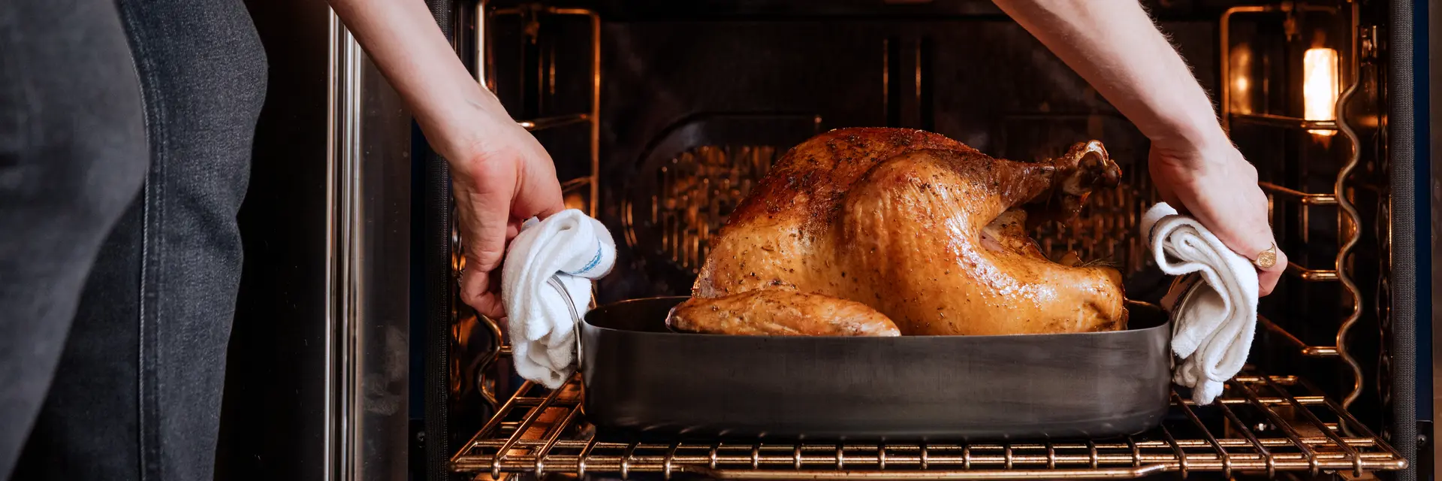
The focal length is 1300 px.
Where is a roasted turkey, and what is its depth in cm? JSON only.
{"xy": [906, 246], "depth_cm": 88.0}
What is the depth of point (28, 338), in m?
0.589
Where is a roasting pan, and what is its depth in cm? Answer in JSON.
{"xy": [870, 380], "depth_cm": 81.5}
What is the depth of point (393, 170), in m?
0.968
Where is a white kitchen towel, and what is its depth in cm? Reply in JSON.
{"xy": [1203, 301], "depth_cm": 88.6}
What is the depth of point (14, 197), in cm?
58.5
